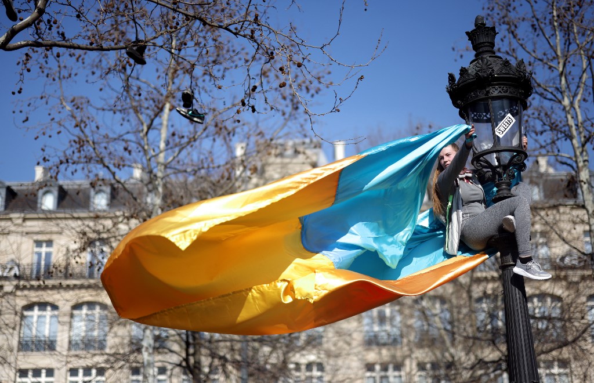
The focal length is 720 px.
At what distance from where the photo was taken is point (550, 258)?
17.9 m

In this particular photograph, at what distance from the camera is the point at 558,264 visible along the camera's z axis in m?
17.1

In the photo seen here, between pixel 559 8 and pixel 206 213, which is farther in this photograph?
pixel 559 8

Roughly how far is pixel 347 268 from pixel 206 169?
1254 cm

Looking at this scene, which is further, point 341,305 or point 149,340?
point 149,340

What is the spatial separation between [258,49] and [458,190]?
310cm

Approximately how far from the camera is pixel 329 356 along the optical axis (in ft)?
81.0

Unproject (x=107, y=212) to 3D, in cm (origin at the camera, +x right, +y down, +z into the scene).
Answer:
(-596, 65, 2248)

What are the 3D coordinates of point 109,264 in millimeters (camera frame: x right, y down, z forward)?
(-1697, 664, 6484)

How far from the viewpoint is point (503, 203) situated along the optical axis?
6.09 m

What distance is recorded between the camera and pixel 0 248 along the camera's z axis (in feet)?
76.7

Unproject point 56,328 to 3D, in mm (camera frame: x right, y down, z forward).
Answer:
(-11088, 6326, 33062)

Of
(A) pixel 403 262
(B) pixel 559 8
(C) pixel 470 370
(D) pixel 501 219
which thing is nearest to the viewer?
(D) pixel 501 219

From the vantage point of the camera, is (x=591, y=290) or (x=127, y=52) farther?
(x=591, y=290)

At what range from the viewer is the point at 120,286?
21.9 feet

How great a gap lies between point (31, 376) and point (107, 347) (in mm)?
5157

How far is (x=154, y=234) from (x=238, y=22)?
3113 mm

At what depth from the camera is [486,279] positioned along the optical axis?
2202 centimetres

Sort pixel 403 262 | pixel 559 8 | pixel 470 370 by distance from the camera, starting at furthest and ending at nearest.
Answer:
pixel 470 370, pixel 559 8, pixel 403 262

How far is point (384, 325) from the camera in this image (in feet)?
106

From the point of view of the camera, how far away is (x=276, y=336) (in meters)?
21.1

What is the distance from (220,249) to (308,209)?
0.94 metres

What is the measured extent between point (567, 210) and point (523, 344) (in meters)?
25.8
